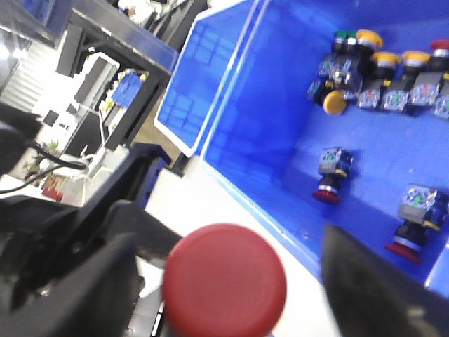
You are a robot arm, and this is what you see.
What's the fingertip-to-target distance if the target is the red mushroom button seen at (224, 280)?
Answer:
0.017m
